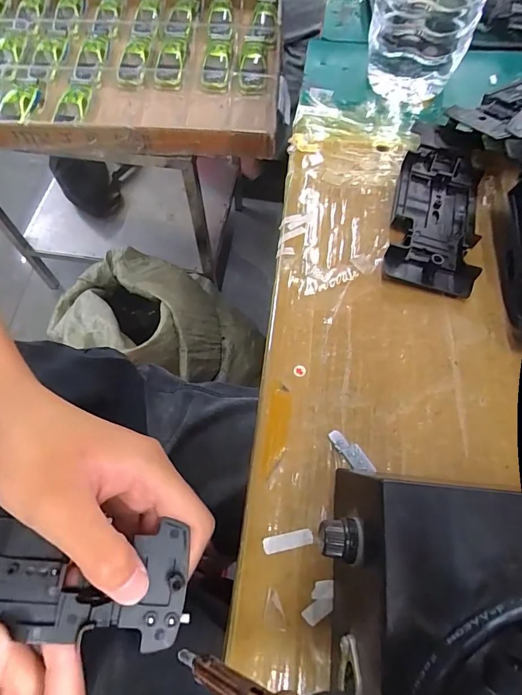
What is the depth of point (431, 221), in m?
0.23
